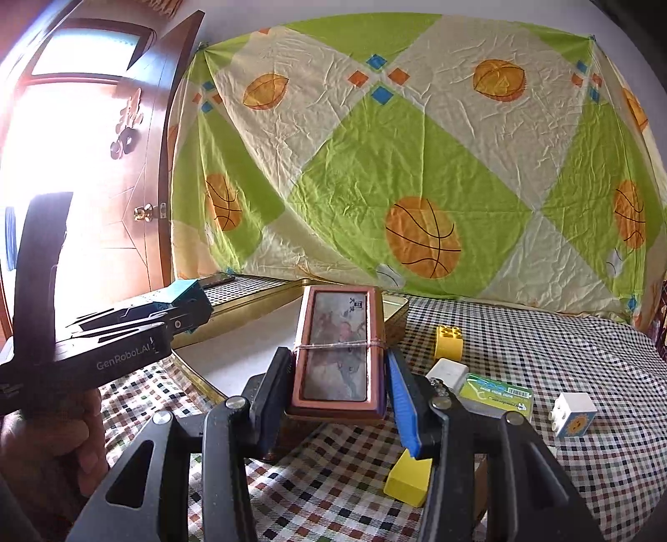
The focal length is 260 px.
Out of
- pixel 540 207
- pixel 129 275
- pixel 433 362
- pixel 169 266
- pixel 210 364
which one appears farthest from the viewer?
pixel 129 275

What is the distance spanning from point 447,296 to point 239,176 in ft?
1.915

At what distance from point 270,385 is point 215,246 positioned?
68.5 cm

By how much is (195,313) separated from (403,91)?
54.7cm

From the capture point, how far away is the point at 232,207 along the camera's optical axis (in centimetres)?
61.8

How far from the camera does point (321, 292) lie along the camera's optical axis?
5.41 inches

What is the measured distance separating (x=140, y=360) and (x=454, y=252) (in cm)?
50.2

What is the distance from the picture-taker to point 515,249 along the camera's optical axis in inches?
16.23

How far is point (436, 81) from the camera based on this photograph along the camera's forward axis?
376mm

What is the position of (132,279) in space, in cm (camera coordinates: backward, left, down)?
(-83.7, 86.8, -3.1)

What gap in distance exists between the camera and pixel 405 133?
0.432 meters

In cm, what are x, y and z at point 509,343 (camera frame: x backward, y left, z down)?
(-31.8, -26.2, 8.5)

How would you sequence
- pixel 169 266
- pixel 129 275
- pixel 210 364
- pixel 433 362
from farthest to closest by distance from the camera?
pixel 129 275
pixel 169 266
pixel 433 362
pixel 210 364

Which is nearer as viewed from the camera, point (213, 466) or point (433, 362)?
point (213, 466)

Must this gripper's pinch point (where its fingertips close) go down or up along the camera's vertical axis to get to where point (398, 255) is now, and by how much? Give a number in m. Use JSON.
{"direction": "up", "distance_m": 0.100}

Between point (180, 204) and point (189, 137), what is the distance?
8.60 inches

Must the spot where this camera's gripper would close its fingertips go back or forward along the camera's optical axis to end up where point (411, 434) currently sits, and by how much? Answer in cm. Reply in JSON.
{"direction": "back", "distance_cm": 5.9}

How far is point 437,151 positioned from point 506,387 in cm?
43.0

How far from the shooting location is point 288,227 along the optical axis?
598 millimetres

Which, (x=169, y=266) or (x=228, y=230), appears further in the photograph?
(x=169, y=266)

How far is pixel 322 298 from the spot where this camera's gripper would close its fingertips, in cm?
3.2

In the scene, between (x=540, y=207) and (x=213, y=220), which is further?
(x=213, y=220)

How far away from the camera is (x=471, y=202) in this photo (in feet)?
1.392

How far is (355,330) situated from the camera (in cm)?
11.9

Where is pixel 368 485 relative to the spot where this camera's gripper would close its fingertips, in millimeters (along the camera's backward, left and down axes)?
(-4, -20, 96)

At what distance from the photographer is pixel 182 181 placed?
64.2 cm

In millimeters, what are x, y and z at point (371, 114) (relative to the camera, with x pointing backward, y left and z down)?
(-443, -73, -362)
